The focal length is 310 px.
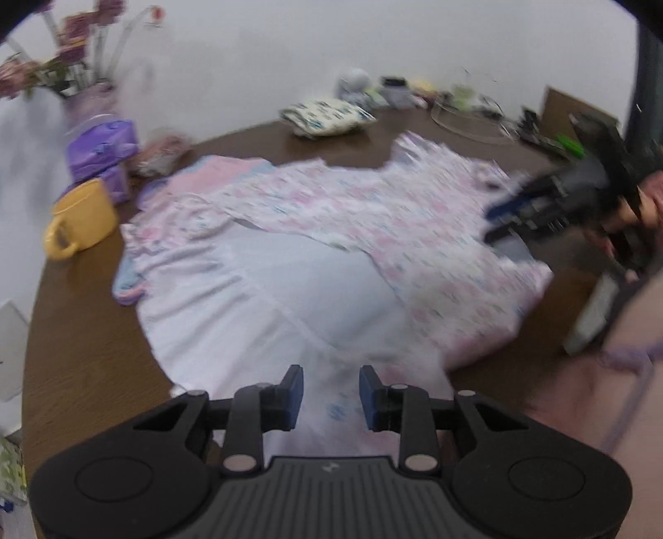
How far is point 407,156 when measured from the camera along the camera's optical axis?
1.421 ft

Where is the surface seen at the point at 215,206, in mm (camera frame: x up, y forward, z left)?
(111, 330, 136)

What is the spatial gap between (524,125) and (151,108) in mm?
1121

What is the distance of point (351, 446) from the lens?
0.18m

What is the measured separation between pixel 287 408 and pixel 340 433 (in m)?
0.10

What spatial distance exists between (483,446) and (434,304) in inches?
7.96

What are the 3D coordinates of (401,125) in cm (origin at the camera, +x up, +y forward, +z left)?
(42.8, 64.7, -16.8)

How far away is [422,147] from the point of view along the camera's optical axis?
0.48 m

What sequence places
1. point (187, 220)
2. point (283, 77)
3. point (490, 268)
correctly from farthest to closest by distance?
point (283, 77) > point (187, 220) > point (490, 268)

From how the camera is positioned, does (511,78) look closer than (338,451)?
No

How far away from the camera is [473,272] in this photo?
0.920ft

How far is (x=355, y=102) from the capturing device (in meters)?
0.75

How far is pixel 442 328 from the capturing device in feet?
0.77

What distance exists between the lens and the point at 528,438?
0.06m

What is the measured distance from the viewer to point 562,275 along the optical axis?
28.0 centimetres

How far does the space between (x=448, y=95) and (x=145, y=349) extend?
1178 mm

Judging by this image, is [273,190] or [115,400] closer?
[115,400]

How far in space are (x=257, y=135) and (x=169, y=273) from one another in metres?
0.49

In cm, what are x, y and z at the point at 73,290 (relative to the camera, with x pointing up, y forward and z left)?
(1.6, 29.6, 33.7)

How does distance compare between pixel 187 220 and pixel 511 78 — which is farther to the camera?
pixel 511 78

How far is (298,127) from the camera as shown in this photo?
555mm

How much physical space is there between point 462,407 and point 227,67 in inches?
32.47

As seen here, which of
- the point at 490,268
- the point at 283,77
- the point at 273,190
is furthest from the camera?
the point at 283,77
